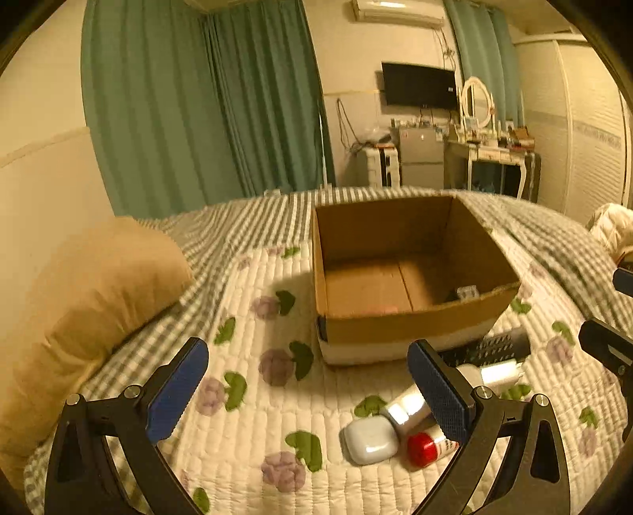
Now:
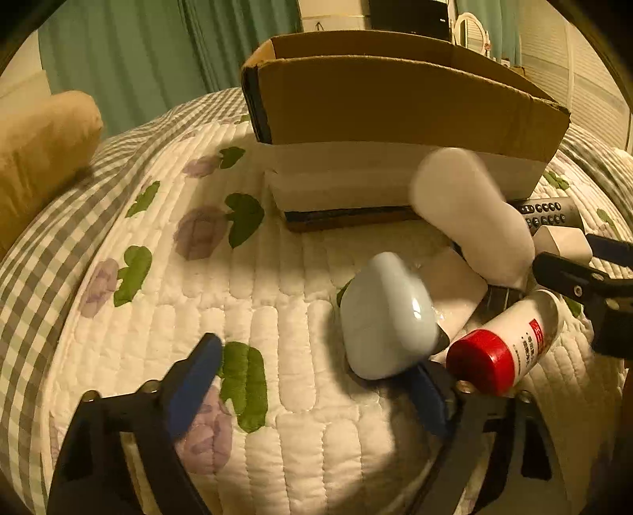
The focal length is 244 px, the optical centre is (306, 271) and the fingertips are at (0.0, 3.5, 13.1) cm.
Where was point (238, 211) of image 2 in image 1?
[298, 354]
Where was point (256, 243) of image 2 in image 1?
[311, 377]
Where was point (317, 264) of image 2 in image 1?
[344, 391]
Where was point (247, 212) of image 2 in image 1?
[304, 355]
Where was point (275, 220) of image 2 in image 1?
[320, 361]
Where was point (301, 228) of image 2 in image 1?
[335, 367]
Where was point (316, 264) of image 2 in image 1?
[343, 391]
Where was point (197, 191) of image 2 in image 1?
[266, 332]
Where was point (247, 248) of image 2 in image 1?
[306, 381]
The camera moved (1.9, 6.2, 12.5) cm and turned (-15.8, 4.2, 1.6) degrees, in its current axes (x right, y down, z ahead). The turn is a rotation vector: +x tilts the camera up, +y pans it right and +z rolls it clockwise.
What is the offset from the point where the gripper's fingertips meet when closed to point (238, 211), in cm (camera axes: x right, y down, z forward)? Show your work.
Same point in image 1: (298, 354)
Lens distortion: too large to triangulate
Depth by eye ≈ 16.1 cm
Right of the camera ≈ -4.7 cm
Down from the camera ≈ -4.2 cm
From the fingertips = (right, down, depth) - fingertips = (-4.7, -4.2, 16.1) - (0.0, 3.5, 13.1) = (-4.7, -7.7, 3.0) cm
Between the fingers? no
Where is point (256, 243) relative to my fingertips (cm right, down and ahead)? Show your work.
Same point in image 1: (311, 377)
Lens distortion: too large to triangulate
Depth by eye ≈ 14.4 cm
Right of the camera = (x - centre x) · depth / focal length = (256 - 306) · 14.4 / 244 = -3.0 cm
Down from the camera = (y - centre y) · depth / focal length = (243 - 271) · 14.4 / 244 = -1.7 cm
From the fingertips = (right, down, depth) - fingertips = (-3.0, -1.7, 14.4) - (0.0, 3.5, 13.1) = (-3.0, -5.2, 1.3) cm
Between the fingers? no
